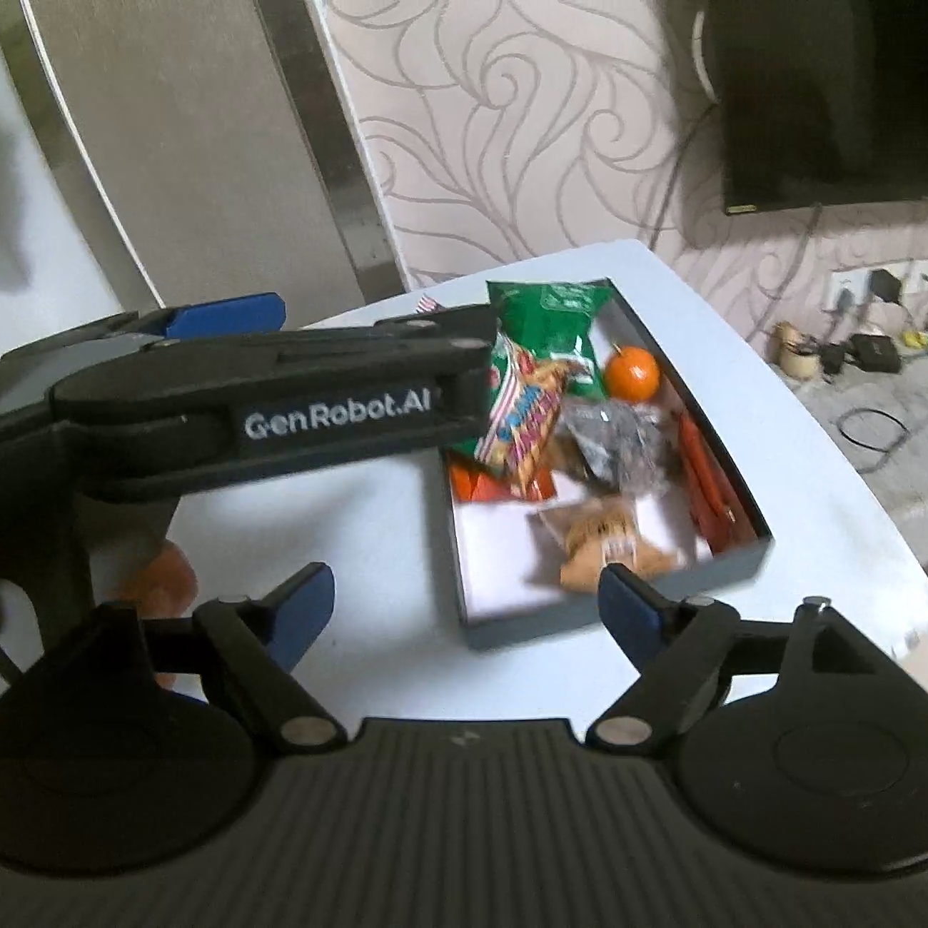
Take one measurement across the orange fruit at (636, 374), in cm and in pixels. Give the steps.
Real size ≈ 4.2 cm
Endpoints: (605, 367), (661, 381)
Size in pixels = √((661 − 605)² + (381 − 367)²) = 58 px
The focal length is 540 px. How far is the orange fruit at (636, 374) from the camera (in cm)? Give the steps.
Distance = focal length × real size ÷ size in pixels = 540 × 4.2 ÷ 58 = 39.1 cm
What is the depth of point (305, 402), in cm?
8.1
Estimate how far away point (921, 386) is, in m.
0.74
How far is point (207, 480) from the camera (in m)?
0.08
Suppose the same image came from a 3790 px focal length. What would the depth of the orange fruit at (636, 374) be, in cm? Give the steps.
Distance = focal length × real size ÷ size in pixels = 3790 × 4.2 ÷ 58 = 274.4 cm
